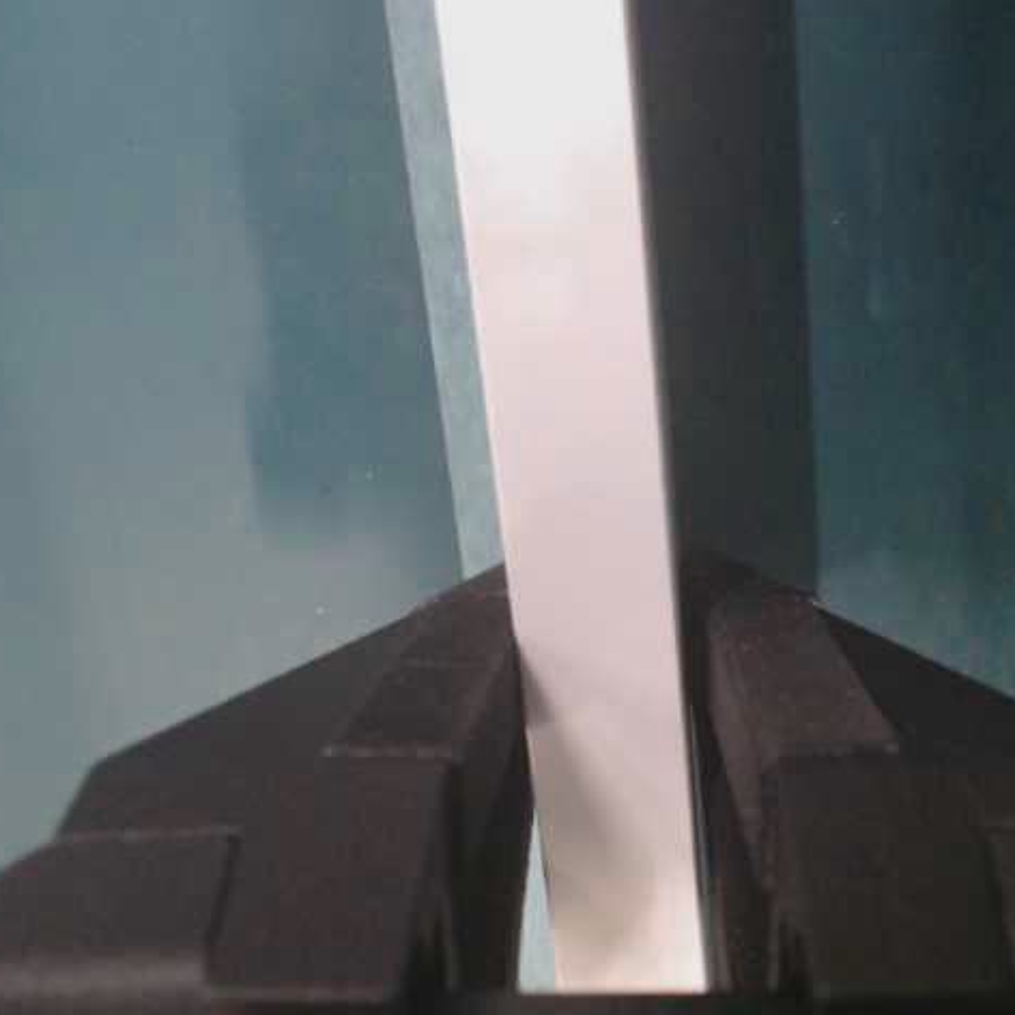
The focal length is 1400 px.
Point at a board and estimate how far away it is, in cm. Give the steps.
Location: (592, 628)
Edges: (495, 493), (665, 477)
Span in pixels = √((665 - 495)² + (493 - 477)²) = 171 px
Actual span ≈ 1.5 cm
Distance from the camera = focal length · actual span / span in pixels = 1400 · 1.5 / 171 = 12.3 cm
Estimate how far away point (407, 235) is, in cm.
15.8
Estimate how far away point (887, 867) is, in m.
0.077
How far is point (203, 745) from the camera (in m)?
0.092
